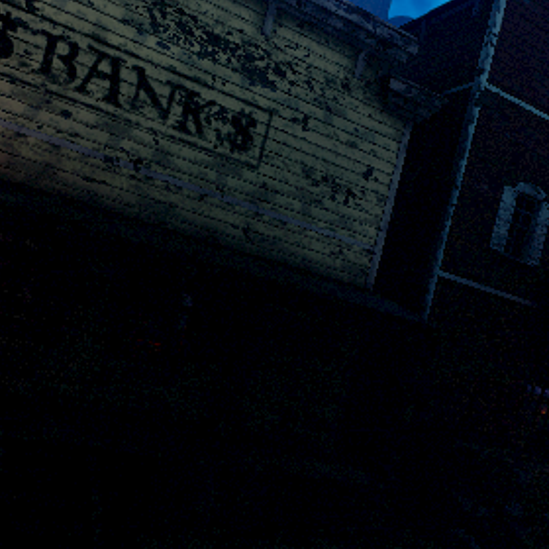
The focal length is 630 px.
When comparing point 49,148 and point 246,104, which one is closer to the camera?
point 49,148

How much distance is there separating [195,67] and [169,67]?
1.44 ft

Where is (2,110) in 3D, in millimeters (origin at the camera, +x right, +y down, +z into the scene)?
(-4000, -2362, 9360)

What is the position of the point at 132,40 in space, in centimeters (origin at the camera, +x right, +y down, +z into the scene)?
(-225, -364, 1015)

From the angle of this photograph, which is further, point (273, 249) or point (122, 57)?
point (273, 249)

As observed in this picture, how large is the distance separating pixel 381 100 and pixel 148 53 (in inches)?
176

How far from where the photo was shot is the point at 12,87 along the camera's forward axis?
9.41 metres

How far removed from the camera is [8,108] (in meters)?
9.39

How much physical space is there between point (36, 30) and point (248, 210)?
4238mm

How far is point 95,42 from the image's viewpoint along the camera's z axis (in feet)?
32.5

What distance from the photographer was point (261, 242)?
11191 mm

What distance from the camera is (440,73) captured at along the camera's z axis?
48.1 feet

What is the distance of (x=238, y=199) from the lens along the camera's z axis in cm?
1098

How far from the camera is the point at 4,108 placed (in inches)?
369

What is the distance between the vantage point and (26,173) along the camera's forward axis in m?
9.50

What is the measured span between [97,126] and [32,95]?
39.7 inches

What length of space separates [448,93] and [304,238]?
5.30m

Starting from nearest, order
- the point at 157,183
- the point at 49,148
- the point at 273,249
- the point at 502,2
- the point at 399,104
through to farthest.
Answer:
the point at 49,148 < the point at 157,183 < the point at 273,249 < the point at 399,104 < the point at 502,2

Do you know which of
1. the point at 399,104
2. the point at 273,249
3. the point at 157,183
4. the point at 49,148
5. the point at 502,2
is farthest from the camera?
the point at 502,2

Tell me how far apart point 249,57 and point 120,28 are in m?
2.20

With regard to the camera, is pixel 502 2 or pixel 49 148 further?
pixel 502 2

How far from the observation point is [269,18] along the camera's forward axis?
1105 centimetres

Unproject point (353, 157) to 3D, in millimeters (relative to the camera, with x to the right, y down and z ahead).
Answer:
(1467, -2126, 11958)
